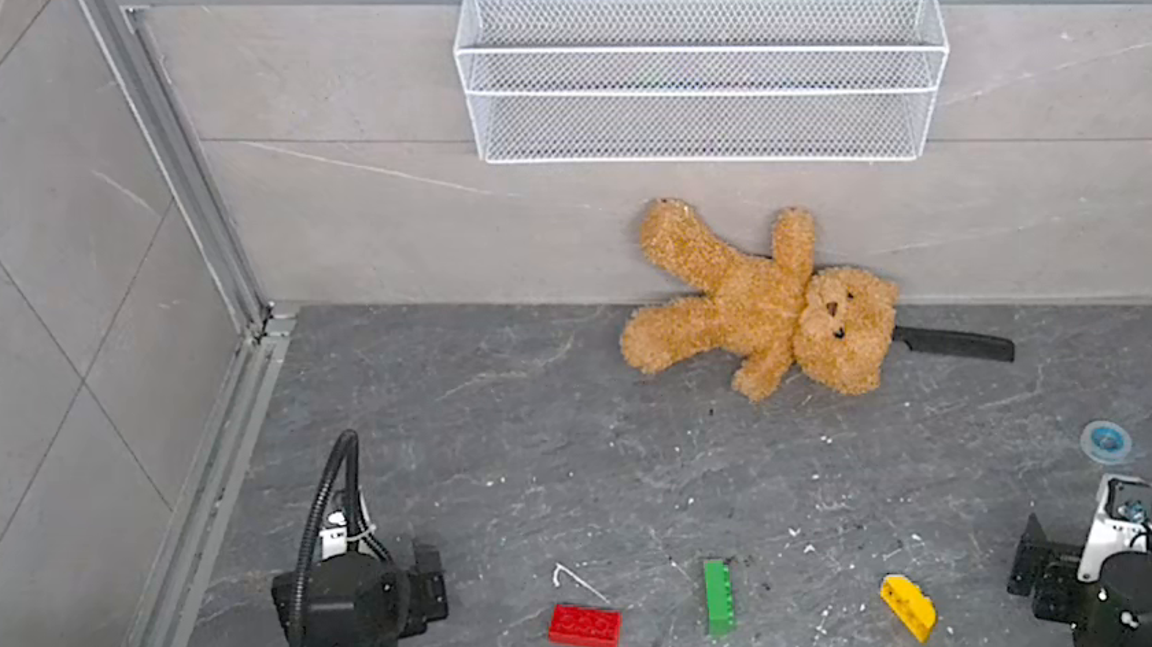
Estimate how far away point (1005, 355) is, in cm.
119.1
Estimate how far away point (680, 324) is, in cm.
111.7
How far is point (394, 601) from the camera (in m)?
0.86
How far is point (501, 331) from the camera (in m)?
1.21
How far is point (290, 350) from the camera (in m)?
1.20
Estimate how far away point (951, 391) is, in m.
1.16
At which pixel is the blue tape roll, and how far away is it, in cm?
(1106, 443), 110.3 cm
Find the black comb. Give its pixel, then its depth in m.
(963, 344), 1.196 m
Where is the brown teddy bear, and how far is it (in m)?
(778, 311), 1.134 m
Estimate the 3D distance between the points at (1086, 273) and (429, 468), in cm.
82.6
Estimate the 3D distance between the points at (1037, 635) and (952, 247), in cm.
48.0
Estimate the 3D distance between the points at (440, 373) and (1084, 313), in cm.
78.7
